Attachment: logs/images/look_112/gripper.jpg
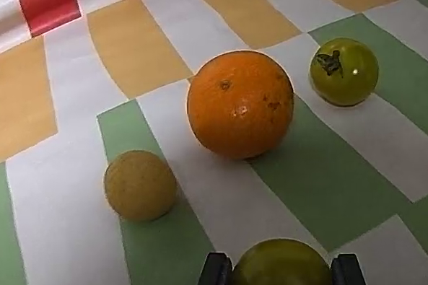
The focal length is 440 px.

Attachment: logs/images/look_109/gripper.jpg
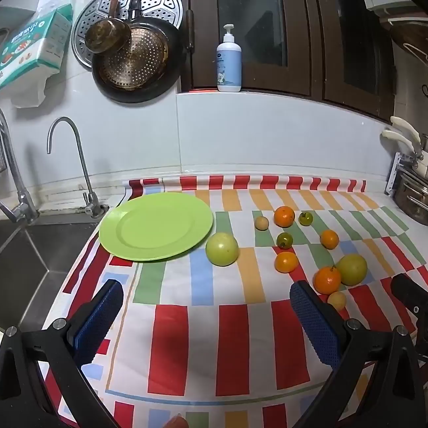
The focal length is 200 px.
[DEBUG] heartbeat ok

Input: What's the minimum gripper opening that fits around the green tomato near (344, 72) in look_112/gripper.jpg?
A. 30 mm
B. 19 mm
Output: A
